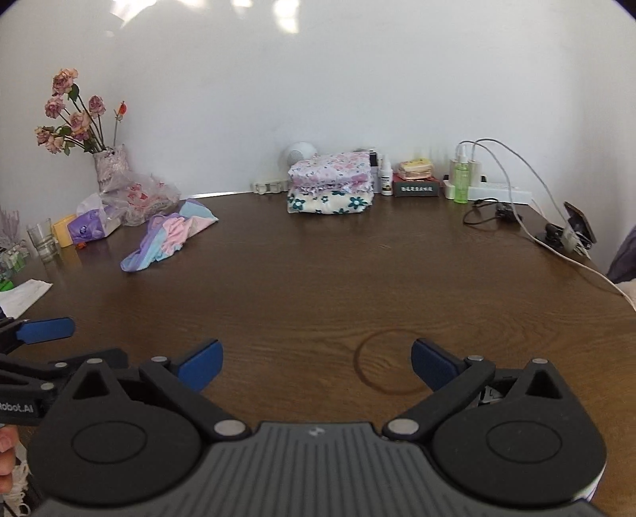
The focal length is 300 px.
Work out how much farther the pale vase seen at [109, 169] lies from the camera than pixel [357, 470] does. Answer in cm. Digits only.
71.9
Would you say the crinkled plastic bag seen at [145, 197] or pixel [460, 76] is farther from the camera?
crinkled plastic bag seen at [145, 197]
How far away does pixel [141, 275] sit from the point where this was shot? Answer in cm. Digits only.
42.8
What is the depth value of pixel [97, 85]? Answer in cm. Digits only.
71.1
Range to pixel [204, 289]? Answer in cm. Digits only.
36.9
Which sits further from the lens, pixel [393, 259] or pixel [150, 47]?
pixel [150, 47]
